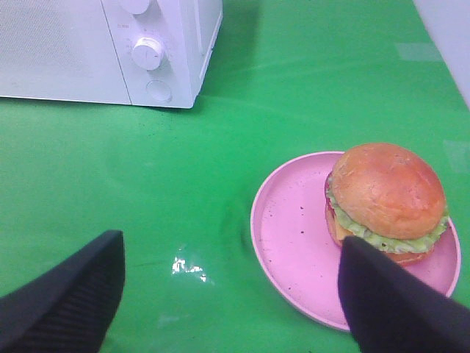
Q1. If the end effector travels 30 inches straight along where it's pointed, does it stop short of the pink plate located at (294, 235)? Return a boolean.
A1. false

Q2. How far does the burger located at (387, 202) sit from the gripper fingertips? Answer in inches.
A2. Looks like 10.1 inches.

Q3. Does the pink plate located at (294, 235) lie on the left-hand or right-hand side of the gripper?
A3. Right for the pink plate located at (294, 235).

